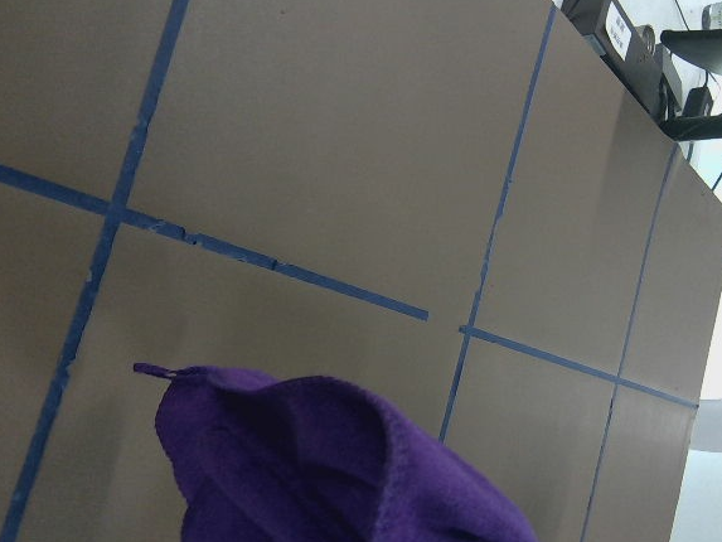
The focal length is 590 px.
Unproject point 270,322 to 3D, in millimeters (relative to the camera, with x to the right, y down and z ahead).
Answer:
(-73, 41, 474)

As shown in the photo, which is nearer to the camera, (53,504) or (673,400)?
(53,504)

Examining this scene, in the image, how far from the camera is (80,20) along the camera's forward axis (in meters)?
0.36

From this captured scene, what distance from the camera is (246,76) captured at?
1.439 feet

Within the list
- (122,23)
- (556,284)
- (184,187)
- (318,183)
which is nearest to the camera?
(122,23)

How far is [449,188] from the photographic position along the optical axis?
600 mm

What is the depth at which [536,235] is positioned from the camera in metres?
0.71

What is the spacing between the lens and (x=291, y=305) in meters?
0.48

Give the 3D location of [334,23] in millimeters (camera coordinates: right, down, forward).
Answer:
(-22, -204, 486)

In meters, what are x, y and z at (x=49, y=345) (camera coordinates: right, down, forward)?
(-0.193, 0.047, 0.368)

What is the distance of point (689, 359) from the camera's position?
111.9 cm

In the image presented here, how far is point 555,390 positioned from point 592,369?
10.8 centimetres

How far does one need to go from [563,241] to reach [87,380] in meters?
0.59

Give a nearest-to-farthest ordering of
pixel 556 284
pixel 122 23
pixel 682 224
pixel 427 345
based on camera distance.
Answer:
pixel 122 23, pixel 427 345, pixel 556 284, pixel 682 224

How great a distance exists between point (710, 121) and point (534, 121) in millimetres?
520

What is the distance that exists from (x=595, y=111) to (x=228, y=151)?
1.805 ft

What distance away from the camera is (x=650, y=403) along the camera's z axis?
1013 millimetres

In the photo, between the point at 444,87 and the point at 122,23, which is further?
the point at 444,87

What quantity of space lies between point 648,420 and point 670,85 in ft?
2.00

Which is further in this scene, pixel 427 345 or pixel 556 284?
pixel 556 284

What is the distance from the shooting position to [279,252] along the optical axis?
47.3 centimetres

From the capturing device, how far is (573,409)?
0.83 m

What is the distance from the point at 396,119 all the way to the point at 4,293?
0.34 m
